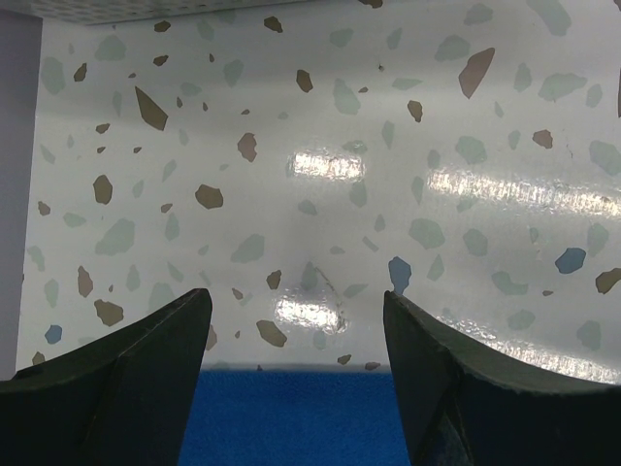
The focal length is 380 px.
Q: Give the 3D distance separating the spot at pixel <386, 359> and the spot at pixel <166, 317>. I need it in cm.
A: 14.7 cm
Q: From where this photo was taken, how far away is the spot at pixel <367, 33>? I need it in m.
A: 0.210 m
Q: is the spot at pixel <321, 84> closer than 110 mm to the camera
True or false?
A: False
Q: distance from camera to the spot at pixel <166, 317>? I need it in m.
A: 0.110 m
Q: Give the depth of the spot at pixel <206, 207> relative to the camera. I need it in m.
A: 0.235 m
